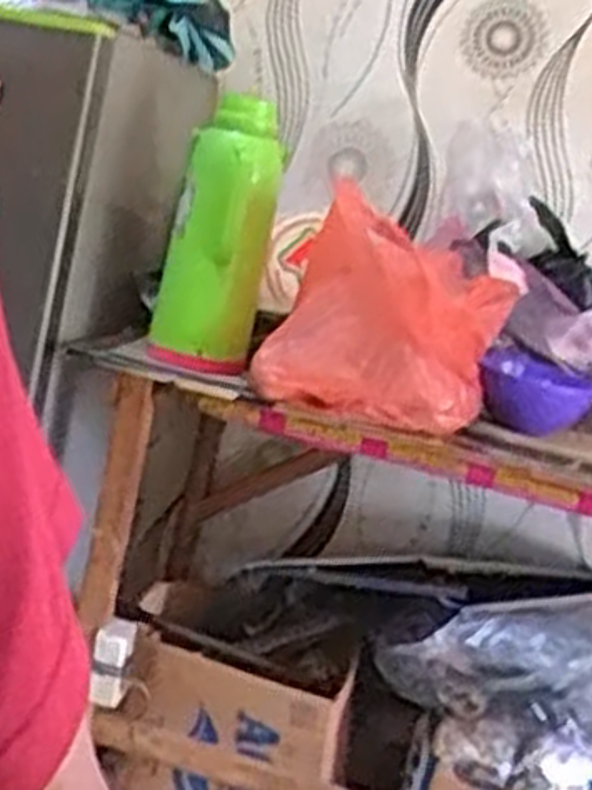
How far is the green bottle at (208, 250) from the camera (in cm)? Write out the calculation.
Edges: (254, 95), (194, 370)
True span ≈ 37.4 cm
Span in the image = sqrt((254 - 194)^2 + (370 - 95)^2) = 281 px
Focal length ≈ 1260 px
Distance = focal length * true span / span in the image = 1260 * 37.4 / 281 = 167.7 cm
